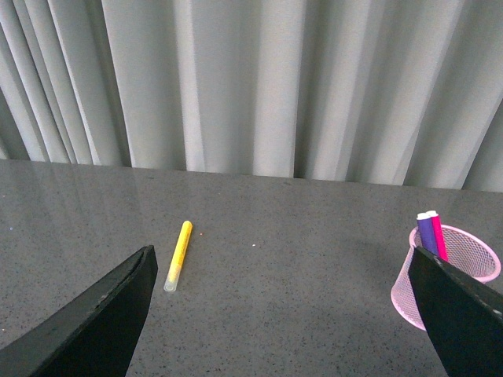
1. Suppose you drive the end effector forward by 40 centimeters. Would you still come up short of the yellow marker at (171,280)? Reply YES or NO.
NO.
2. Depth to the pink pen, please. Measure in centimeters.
34.4 centimeters.
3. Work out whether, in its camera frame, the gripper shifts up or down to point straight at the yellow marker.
Down.
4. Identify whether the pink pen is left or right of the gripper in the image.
Right.
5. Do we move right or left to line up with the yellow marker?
Left.
